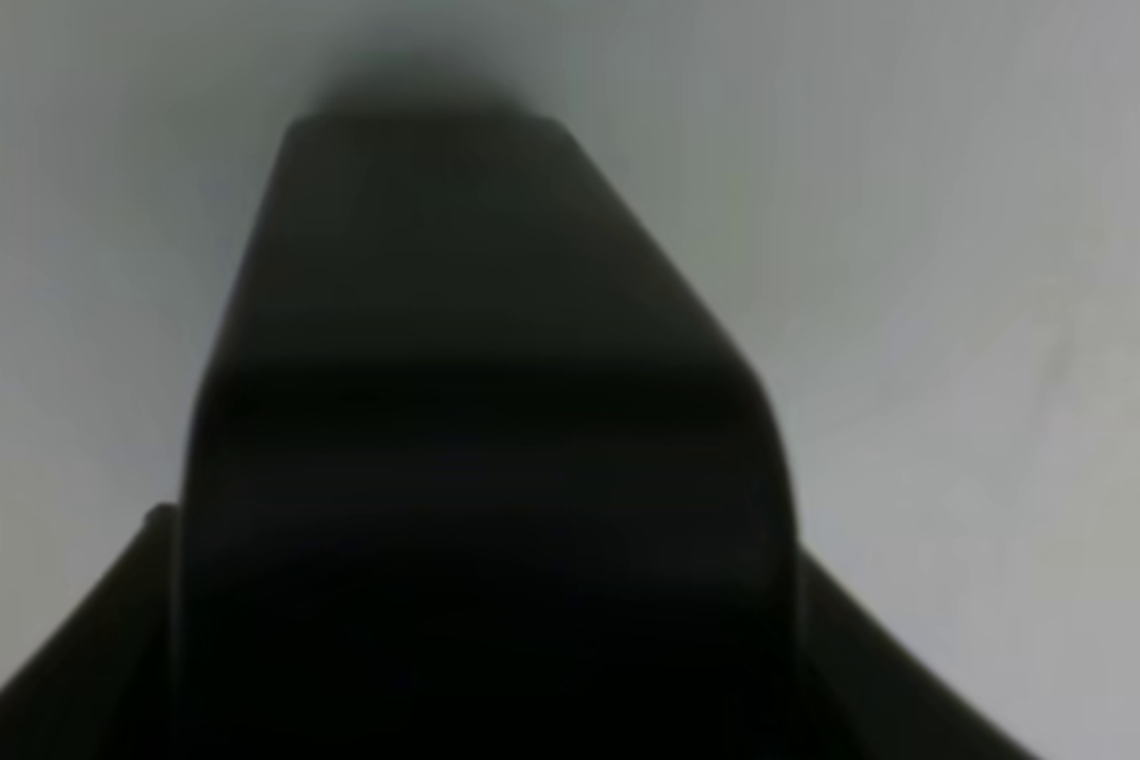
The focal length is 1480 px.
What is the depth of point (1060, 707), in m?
0.190
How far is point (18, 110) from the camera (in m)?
0.165
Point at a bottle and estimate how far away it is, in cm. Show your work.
Pixel: (485, 434)
Endpoints: (193, 433), (775, 433)
Size in the image = 775 − 193 = 582 px
Actual size ≈ 3.3 cm
Distance = focal length × actual size / size in the image = 1480 × 3.3 / 582 = 8.4 cm
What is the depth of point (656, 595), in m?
0.081
